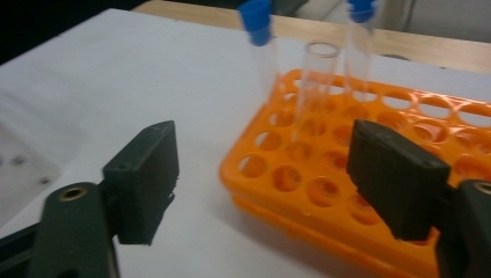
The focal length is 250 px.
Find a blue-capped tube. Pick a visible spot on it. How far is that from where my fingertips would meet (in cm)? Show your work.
Where the fingertips would meet: at (264, 158), depth ≈ 11.2 cm
Blue-capped tube: at (365, 28), depth ≈ 13.3 cm
Ahead = object depth − fingertip depth = 13.3 − 11.2 = 2.1 cm
Right of the fingertips ≈ 5.5 cm
Down from the fingertips ≈ -6.7 cm
Straight-line distance = √(ahead² + right² + down²) = √(2.1² + 5.5² + (-6.7)²) = 8.9 cm
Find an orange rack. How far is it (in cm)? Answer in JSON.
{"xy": [287, 182], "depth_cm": 14.9}
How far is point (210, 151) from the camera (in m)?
0.234
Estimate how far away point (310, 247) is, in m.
0.166
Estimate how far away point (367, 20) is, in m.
0.130
